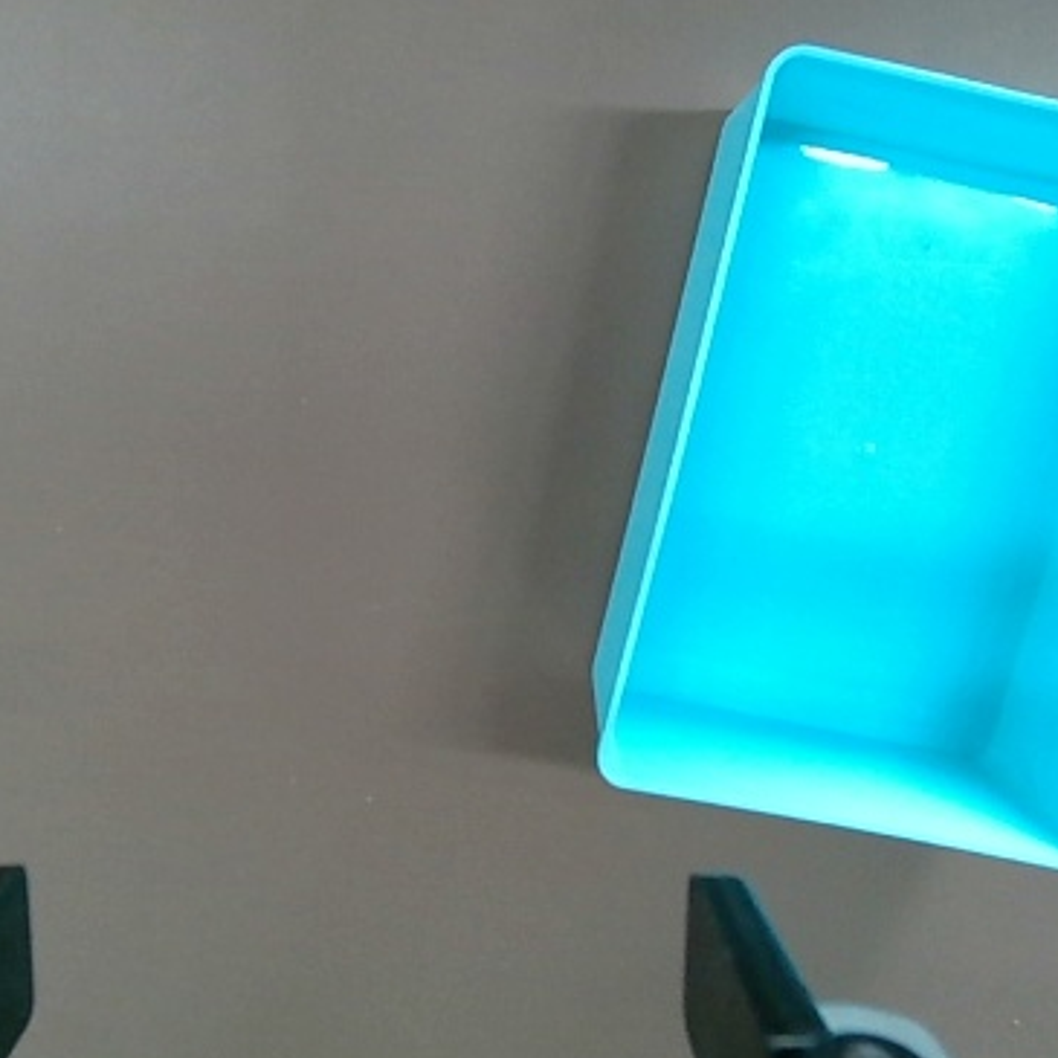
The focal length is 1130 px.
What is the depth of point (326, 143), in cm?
54.2
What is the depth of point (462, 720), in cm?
59.8
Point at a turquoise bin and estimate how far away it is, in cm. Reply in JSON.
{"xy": [986, 328], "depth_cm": 56.2}
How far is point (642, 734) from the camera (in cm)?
54.6
